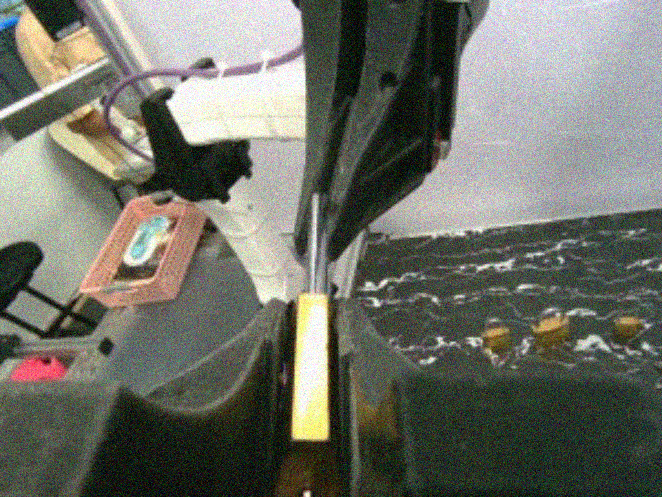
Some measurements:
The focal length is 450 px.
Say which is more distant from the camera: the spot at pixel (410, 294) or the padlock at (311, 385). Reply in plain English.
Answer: Between the padlock at (311, 385) and the spot at pixel (410, 294), the one that lies farther from the camera is the spot at pixel (410, 294).
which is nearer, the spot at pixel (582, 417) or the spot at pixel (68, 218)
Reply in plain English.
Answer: Measured from the camera, the closer of the spot at pixel (582, 417) and the spot at pixel (68, 218) is the spot at pixel (582, 417).
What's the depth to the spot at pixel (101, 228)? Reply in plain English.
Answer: The photo places the spot at pixel (101, 228) at a depth of 8.9 ft.
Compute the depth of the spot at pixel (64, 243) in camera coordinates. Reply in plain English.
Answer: In camera coordinates, the spot at pixel (64, 243) has a depth of 8.1 ft.
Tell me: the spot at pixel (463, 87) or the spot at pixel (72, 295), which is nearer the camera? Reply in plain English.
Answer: Out of the spot at pixel (463, 87) and the spot at pixel (72, 295), closest to the camera is the spot at pixel (463, 87).
